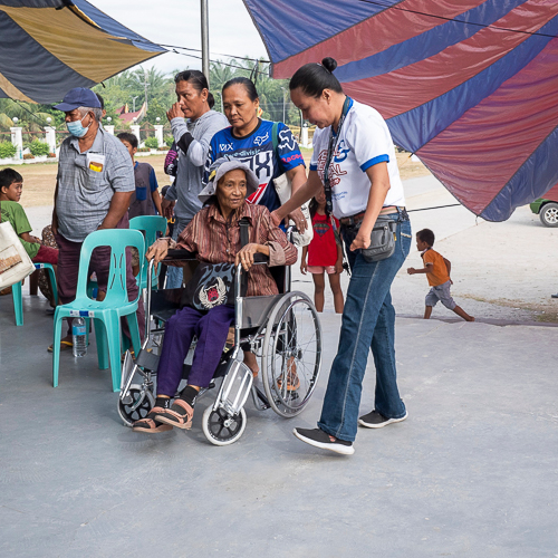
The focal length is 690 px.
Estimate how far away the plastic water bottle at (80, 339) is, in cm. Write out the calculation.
Edge pixels: (78, 317), (80, 357)
Actual span ≈ 27.8 cm
Span in the image = sqrt((80 - 78)^2 + (357 - 317)^2) = 40 px
Distance = focal length * actual span / span in the image = 690 * 27.8 / 40 = 479.6 cm
